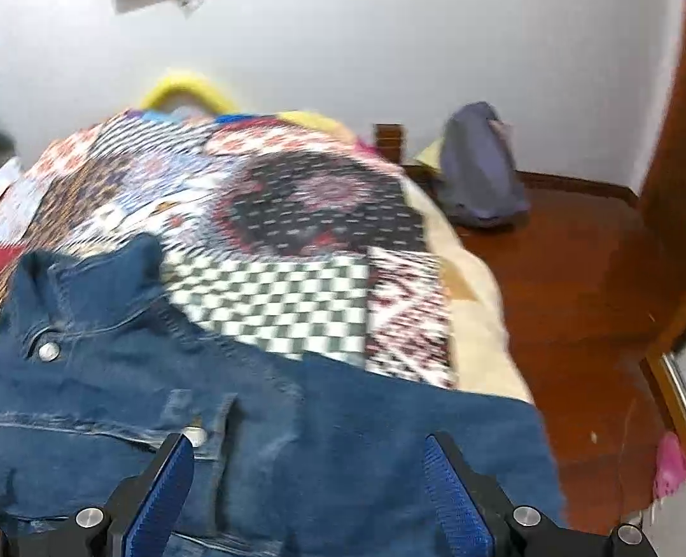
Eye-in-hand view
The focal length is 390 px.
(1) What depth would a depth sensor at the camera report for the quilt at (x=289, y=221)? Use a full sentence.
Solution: The distance between the lens and the quilt at (x=289, y=221) is 0.4 m.
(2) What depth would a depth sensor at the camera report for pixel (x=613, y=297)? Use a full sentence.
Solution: The distance between the lens and pixel (x=613, y=297) is 1.2 m.
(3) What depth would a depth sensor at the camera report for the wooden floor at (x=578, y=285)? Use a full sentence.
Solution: The distance between the lens and the wooden floor at (x=578, y=285) is 1.2 m.
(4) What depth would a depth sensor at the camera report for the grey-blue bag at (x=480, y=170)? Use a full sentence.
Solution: The distance between the lens and the grey-blue bag at (x=480, y=170) is 1.3 m.
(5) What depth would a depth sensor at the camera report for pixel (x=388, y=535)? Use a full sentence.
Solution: The distance between the lens and pixel (x=388, y=535) is 0.2 m.
